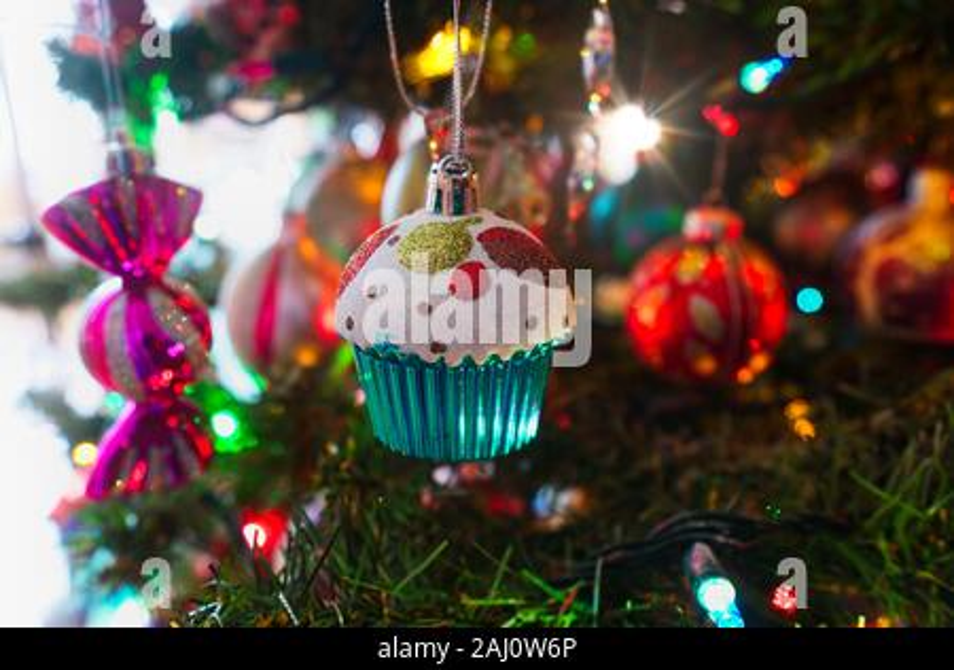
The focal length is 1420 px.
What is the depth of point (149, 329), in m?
0.46
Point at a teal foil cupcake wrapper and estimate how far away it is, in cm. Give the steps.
Pixel: (454, 401)
Edge pixels: (365, 399), (541, 403)
Apparent size = sqrt((541 - 365)**2 + (403 - 399)**2) = 176 px
Physical size ~ 5.2 cm
Distance from the camera = focal length * physical size / apparent size = 1420 * 5.2 / 176 = 42.0 cm
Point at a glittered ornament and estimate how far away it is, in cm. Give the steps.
Pixel: (140, 325)
Edge pixels: (119, 147), (157, 486)
Apparent size = sqrt((157 - 119)**2 + (486 - 147)**2) = 341 px
Physical size ~ 11.0 cm
Distance from the camera = focal length * physical size / apparent size = 1420 * 11.0 / 341 = 45.8 cm
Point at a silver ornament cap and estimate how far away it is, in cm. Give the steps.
Pixel: (452, 187)
Edge pixels: (450, 215), (454, 155)
Apparent size = sqrt((454 - 450)**2 + (215 - 155)**2) = 60 px
Physical size ~ 1.7 cm
Distance from the camera = focal length * physical size / apparent size = 1420 * 1.7 / 60 = 40.2 cm
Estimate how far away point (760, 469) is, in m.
0.53
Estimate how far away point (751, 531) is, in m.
0.45
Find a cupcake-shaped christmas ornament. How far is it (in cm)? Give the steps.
Pixel: (454, 325)
Edge pixels: (450, 155), (458, 459)
Apparent size = sqrt((458 - 450)**2 + (459 - 155)**2) = 304 px
Physical size ~ 8.7 cm
Distance from the camera = focal length * physical size / apparent size = 1420 * 8.7 / 304 = 40.6 cm
